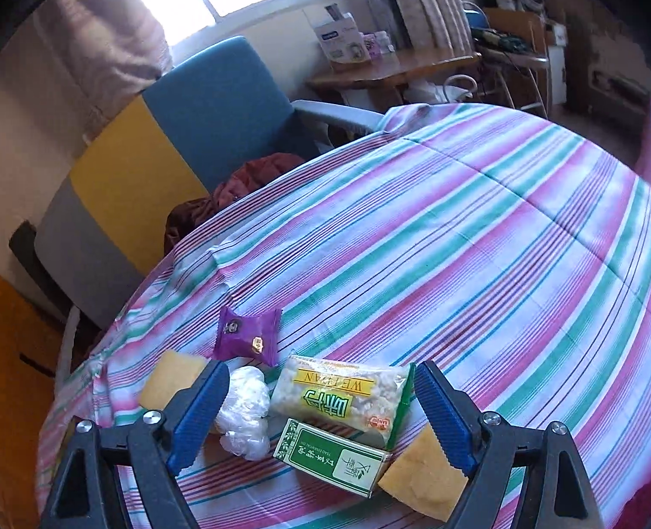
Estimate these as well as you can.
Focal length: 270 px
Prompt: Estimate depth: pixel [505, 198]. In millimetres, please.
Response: Approximately 228 mm.

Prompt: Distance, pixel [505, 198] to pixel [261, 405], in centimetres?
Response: Around 30.0 cm, point to point.

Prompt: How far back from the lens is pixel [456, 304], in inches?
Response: It's roughly 7.3 in from the lens.

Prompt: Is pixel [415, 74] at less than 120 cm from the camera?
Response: Yes.

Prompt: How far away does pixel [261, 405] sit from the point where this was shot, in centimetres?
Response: Close to 16.4 cm.

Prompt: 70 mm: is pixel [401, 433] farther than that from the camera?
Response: Yes.

